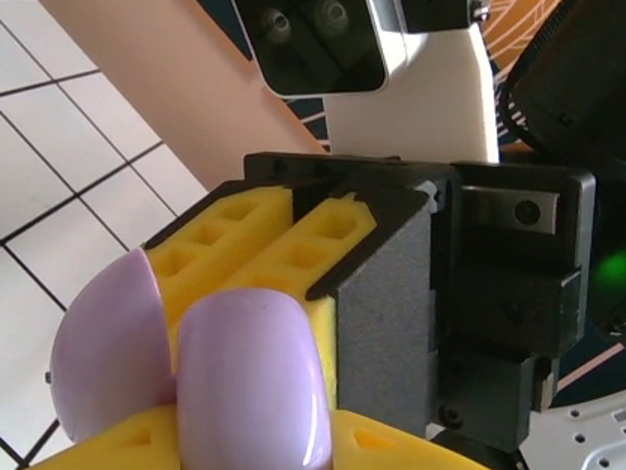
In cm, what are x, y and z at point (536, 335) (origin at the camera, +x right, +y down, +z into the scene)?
(5.1, 2.3, 14.4)

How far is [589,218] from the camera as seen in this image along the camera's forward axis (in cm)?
14.4

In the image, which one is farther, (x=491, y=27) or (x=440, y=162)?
(x=491, y=27)

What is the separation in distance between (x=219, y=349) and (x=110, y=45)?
67.3 centimetres

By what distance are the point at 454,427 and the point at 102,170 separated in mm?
416

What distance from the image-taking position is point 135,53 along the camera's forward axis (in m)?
0.667

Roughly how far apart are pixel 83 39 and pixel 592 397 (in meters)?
0.693

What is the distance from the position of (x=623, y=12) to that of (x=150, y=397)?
175 mm

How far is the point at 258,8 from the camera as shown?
152mm

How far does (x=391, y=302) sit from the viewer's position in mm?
122

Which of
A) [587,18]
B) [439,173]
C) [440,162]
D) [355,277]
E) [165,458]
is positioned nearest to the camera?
[165,458]

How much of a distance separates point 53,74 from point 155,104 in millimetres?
169

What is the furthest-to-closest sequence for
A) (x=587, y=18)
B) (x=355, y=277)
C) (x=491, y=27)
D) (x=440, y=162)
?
(x=491, y=27) → (x=587, y=18) → (x=440, y=162) → (x=355, y=277)

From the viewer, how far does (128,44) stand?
0.664 metres

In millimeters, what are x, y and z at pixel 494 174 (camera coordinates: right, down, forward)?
(44, -15, 151)

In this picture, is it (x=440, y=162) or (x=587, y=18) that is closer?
(x=440, y=162)

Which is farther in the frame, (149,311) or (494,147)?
(494,147)

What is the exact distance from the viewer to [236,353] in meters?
0.075

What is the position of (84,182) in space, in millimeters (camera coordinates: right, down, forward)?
(-185, -43, 465)

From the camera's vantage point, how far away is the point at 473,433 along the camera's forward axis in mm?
154

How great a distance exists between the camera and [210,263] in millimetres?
128

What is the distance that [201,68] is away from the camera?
667 mm

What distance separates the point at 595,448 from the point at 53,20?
23.75 inches
